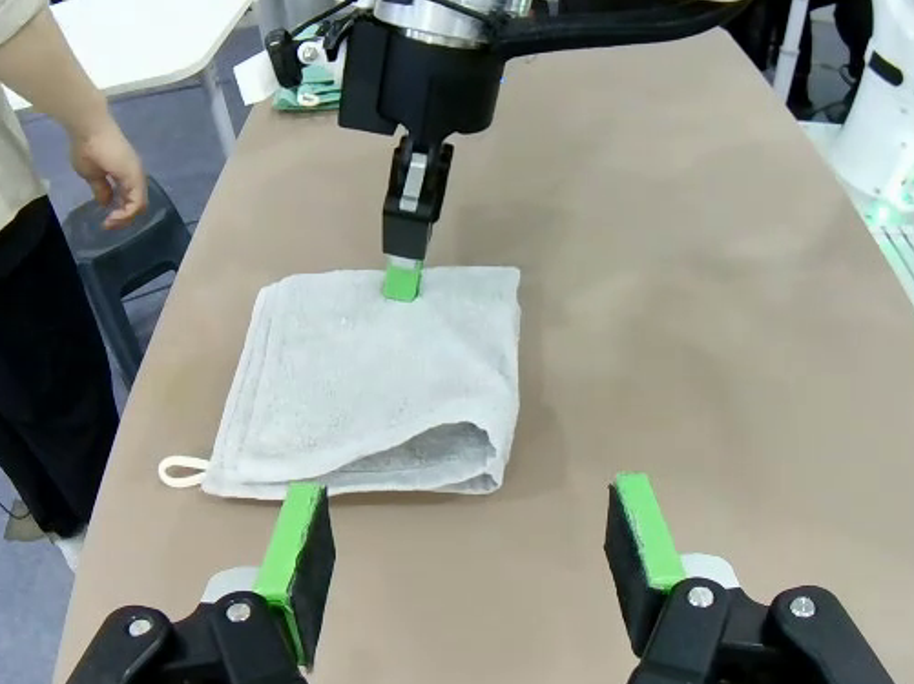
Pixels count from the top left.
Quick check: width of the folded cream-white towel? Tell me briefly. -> 190 millimeters, roughly.
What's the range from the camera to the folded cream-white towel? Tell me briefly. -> Around 433 millimeters.
